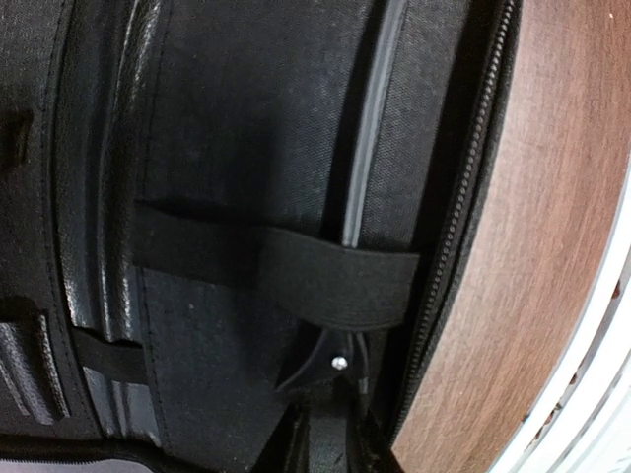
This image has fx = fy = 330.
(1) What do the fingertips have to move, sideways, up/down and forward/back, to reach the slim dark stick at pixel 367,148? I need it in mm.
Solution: 8 right / 77 up / 8 forward
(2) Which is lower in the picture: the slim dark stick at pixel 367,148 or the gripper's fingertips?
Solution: the gripper's fingertips
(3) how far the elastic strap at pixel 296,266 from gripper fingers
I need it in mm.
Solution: 53
